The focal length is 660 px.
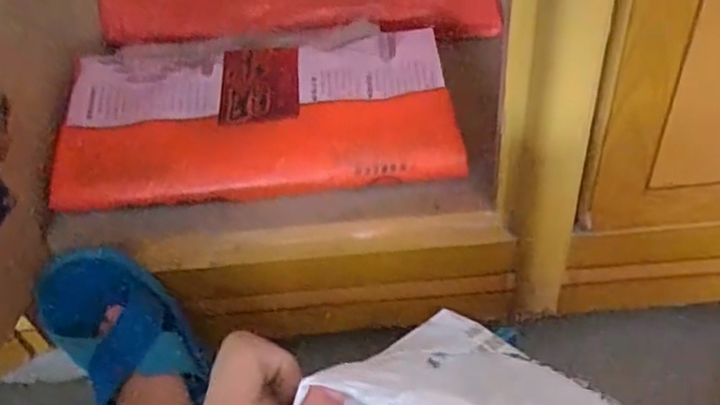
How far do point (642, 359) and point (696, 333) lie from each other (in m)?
0.053

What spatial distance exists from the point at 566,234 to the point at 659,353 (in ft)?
0.626

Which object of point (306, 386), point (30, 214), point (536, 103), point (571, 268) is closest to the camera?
point (306, 386)

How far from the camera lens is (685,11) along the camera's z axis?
35.9 cm

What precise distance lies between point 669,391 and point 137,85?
51.9 centimetres

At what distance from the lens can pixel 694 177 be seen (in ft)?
1.576

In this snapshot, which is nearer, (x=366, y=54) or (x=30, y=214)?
(x=30, y=214)

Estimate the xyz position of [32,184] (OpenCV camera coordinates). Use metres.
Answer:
(-0.233, -0.012, 0.468)

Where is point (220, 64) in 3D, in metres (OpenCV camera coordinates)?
(-0.117, -0.115, 0.549)

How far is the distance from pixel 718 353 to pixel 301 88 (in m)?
0.423

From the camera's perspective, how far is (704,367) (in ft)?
1.871

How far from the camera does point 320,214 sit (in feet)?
1.642

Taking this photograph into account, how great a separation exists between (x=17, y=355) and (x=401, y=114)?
1.265 feet

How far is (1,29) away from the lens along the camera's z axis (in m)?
0.452

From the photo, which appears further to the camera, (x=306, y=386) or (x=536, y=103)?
(x=536, y=103)

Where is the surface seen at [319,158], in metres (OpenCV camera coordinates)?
(-0.031, -0.033, 0.505)

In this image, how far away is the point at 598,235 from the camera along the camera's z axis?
0.487 metres

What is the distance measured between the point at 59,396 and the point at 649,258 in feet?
1.756

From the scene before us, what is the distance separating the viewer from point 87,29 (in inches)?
23.66

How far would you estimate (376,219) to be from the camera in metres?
0.499

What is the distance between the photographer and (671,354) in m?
0.577

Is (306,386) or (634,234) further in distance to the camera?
(634,234)

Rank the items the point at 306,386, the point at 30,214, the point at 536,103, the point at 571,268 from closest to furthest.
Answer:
the point at 306,386 → the point at 536,103 → the point at 30,214 → the point at 571,268
